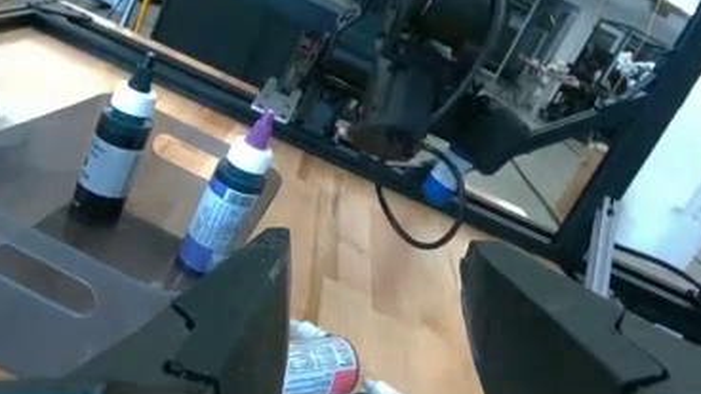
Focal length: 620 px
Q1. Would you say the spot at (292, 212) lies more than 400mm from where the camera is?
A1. Yes.

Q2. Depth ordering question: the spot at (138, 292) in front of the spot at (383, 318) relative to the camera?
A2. Yes.

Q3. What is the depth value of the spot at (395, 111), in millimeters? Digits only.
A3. 477

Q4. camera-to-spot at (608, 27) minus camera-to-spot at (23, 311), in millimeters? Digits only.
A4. 3573

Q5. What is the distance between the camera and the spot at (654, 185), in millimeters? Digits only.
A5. 3499

